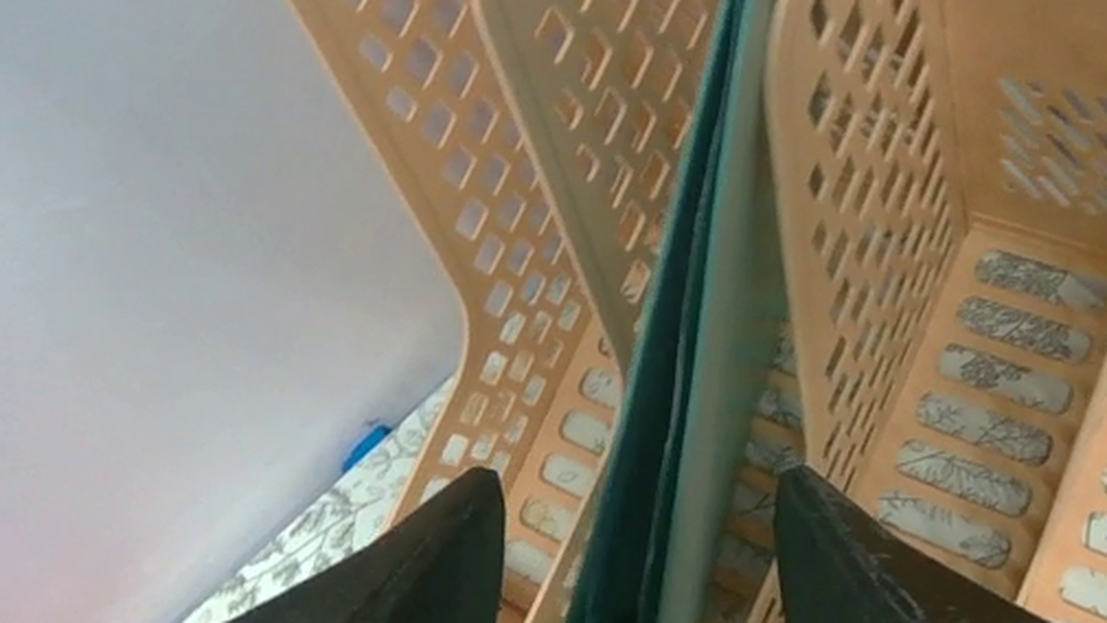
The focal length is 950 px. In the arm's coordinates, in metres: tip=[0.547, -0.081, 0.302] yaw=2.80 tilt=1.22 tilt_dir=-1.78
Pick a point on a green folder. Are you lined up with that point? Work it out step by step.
Green folder: at (656, 459)
Where the gripper would land if lowered vertically: (637, 489)
Offset right in the image ≈ 0.005 m
Offset up in the image ≈ 0.003 m
Image right, in the arm's axes = (cos(yaw), sin(yaw)) = (cos(2.80), sin(2.80)) = (-0.942, 0.335)
Image up, in the arm's axes = (-sin(yaw), cos(yaw)) = (-0.335, -0.942)
Move = offset right × image right + offset up × image up = 0.005 × (-0.942, 0.335) + 0.003 × (-0.335, -0.942) = (-0.006, -0.001) m
New position = tip + move = (0.547, -0.081) + (-0.006, -0.001) = (0.541, -0.082) m
Length of the move = √((-0.006)² + (-0.001)²) = 0.006 m
Lined up (within 0.02 m)? 0.006 < 0.02, so yes
